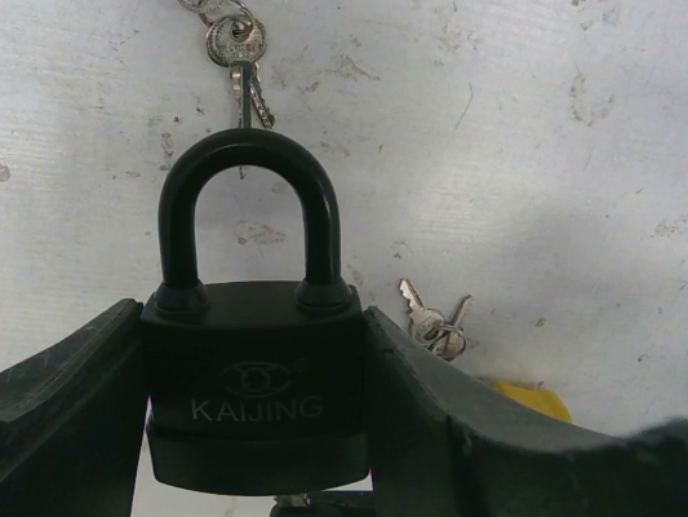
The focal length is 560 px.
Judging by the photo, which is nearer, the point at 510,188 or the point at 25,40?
the point at 25,40

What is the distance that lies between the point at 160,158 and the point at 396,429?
0.494ft

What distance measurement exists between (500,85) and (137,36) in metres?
0.14

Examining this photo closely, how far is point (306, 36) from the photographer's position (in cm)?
20.3

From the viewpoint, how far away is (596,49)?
241 mm

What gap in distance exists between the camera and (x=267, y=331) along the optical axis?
4.86 inches

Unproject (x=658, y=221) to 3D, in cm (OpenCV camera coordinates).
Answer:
(15.2, -1.8, 29.3)

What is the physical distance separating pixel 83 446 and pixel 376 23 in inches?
6.99

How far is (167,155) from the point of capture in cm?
20.7

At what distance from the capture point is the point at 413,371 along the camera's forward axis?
0.319 feet

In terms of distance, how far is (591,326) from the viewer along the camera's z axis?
0.31 m

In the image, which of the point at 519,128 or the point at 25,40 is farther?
the point at 519,128

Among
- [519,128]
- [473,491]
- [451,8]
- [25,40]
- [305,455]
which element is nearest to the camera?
[473,491]

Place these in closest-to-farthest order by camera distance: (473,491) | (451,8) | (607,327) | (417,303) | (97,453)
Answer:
1. (473,491)
2. (97,453)
3. (451,8)
4. (417,303)
5. (607,327)

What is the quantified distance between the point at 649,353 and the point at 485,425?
0.998ft

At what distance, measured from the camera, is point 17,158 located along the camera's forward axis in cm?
19.1

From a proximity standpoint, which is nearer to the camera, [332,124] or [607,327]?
[332,124]

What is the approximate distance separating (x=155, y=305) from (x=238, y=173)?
0.10 meters

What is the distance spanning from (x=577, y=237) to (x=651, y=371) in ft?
0.38

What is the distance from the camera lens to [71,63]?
0.18 metres

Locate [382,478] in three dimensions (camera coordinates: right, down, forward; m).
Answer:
(0.007, 0.043, 0.113)

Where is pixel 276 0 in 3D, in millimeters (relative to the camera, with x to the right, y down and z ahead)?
(-24, -91, 195)

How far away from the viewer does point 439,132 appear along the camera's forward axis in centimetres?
23.6
